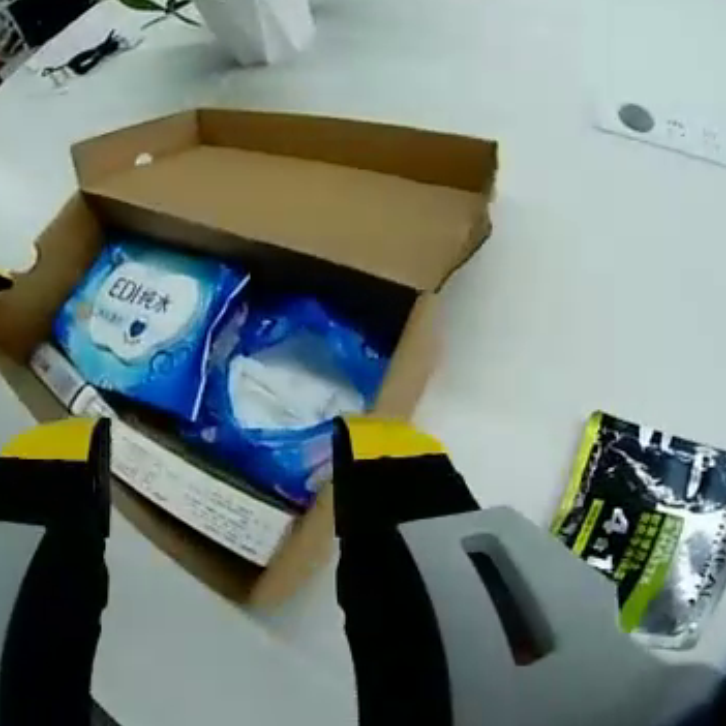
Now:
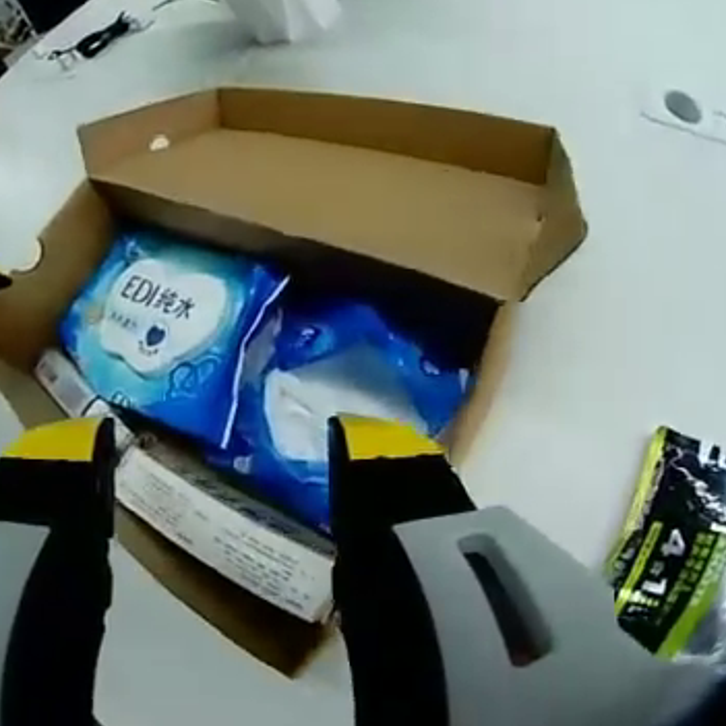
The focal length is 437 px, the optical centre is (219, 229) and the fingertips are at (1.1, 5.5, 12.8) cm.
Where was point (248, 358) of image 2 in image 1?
[217, 345]
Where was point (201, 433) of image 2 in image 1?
[174, 409]
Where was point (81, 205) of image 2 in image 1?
[73, 215]
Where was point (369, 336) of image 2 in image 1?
[311, 323]
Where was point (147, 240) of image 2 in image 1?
[131, 246]
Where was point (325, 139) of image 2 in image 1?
[290, 155]
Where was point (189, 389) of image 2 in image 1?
[165, 372]
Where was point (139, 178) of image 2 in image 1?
[125, 191]
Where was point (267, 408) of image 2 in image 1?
[231, 388]
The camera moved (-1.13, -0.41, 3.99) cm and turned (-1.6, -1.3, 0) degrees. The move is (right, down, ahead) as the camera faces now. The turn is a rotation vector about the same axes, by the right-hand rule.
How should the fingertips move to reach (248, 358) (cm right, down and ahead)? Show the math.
Same point in image 1: (217, 345)
Lens distortion: small
Corrected for the turn = (217, 345) rotated by (1.6, 1.3, 0) degrees = (227, 332)
Parallax in y = 332 - 358 = -26 px
Pixels from centre = 332 - 229 = 103 px
Depth = (focal length * move down - pixels from centre * move ahead) / parallax = (437 * (-0.41) - 103 * 3.99) / (-26) = (-179.17 - 410.97) / (-26) = -590.14 / (-26) = 22.7 cm
Right of the camera ~ 1.6 cm
Down from the camera ~ 6.9 cm
Offset = (right, down, depth) - fingertips = (1.6, 6.9, 22.7) - (1.1, 5.5, 12.8) = (0.5, 1.4, 9.9) cm
Is that point where the fingertips would close? no
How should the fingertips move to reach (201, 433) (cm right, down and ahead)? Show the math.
Same point in image 1: (174, 409)
Lens distortion: too large to triangulate
Depth ~ 20.1 cm
Right of the camera ~ -0.9 cm
Down from the camera ~ 10.2 cm
Offset = (right, down, depth) - fingertips = (-0.9, 10.2, 20.1) - (1.1, 5.5, 12.8) = (-2.0, 4.7, 7.3) cm
Is that point where the fingertips would close? no
